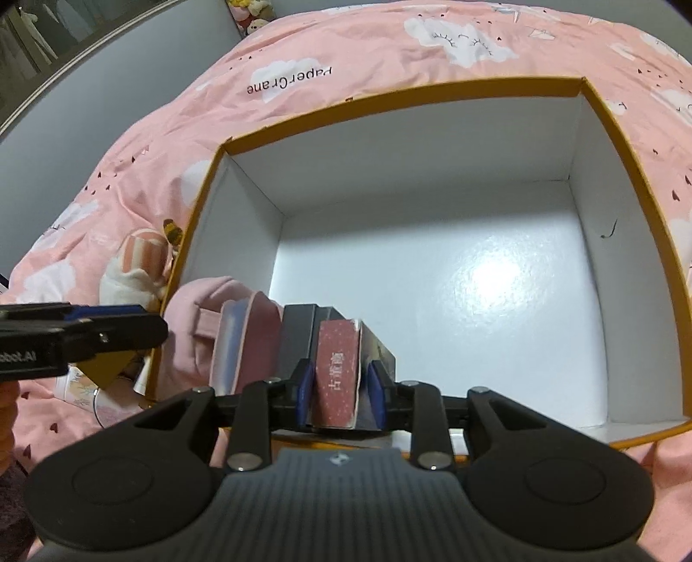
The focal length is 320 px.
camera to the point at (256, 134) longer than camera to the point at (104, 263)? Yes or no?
no
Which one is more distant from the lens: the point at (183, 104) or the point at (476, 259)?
the point at (183, 104)
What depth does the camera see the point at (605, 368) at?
0.174 metres
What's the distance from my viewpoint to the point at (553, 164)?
0.222 metres
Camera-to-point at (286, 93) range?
0.495 metres
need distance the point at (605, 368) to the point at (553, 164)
0.174 metres
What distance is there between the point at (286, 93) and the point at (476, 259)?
0.459 metres
